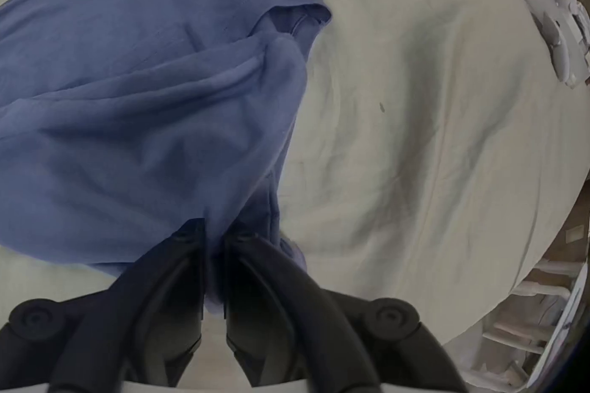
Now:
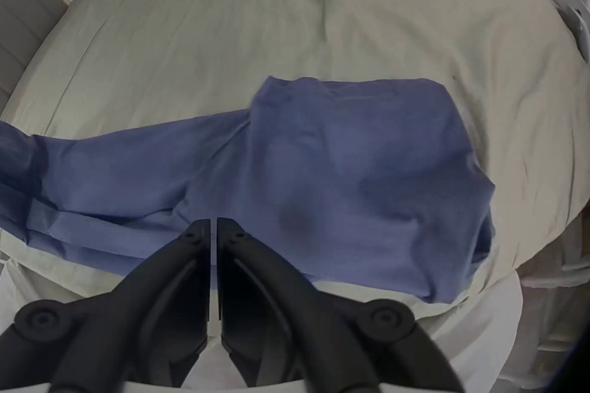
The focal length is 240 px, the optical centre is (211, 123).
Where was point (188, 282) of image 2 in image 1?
on the gripper
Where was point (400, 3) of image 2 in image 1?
out of view
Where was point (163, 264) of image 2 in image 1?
on the gripper
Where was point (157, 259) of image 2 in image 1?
on the gripper
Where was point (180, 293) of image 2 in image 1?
on the gripper
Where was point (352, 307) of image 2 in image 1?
on the gripper
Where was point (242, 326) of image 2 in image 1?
on the gripper
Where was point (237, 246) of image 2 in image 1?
on the gripper
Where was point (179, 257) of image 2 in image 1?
on the gripper
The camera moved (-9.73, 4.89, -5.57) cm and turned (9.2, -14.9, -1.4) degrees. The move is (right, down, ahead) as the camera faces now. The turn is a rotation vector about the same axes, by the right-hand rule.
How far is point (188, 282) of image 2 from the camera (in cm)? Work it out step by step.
In image 1: it moves with the camera, so can't triangulate
Depth ≈ 6.8 cm
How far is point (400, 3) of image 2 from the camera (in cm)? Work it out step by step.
In image 1: out of view, so can't triangulate
Depth ≈ 21.3 cm
